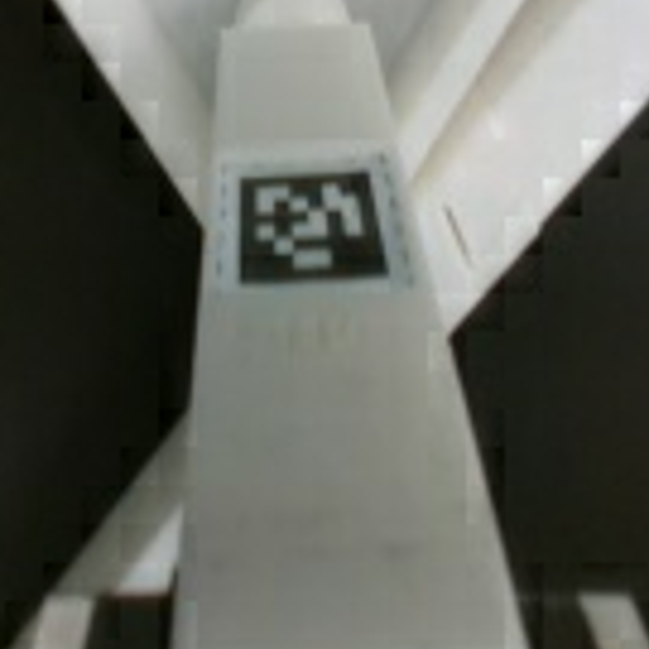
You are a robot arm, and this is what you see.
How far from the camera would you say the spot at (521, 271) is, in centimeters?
21.8 cm or so.
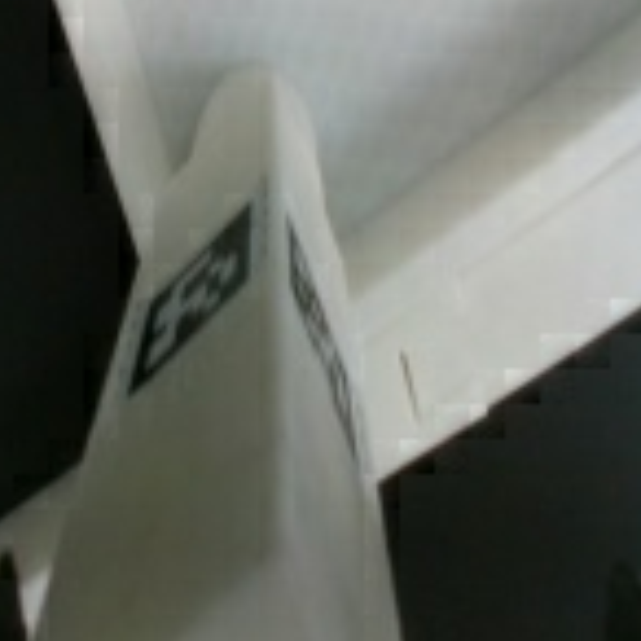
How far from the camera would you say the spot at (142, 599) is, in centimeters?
6.2 cm or so.
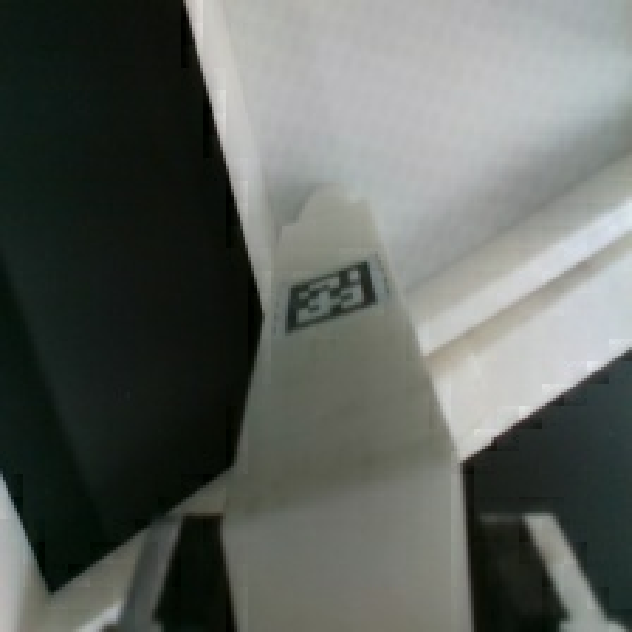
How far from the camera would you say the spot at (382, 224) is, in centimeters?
17.9 cm or so.
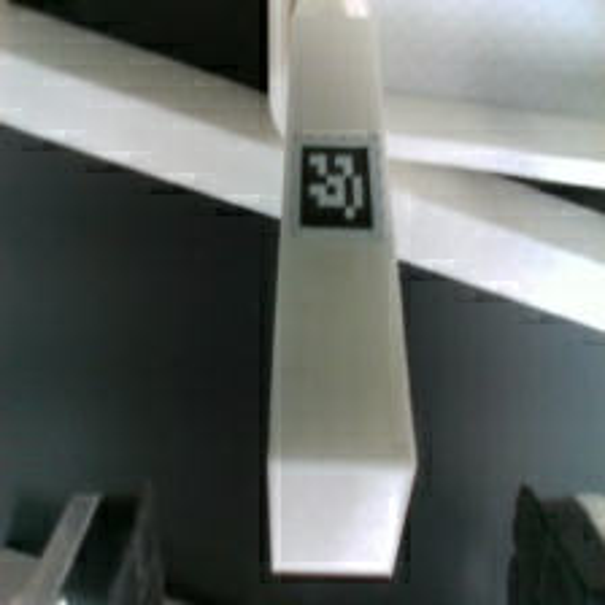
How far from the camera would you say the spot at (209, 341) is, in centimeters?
28.1 cm or so.
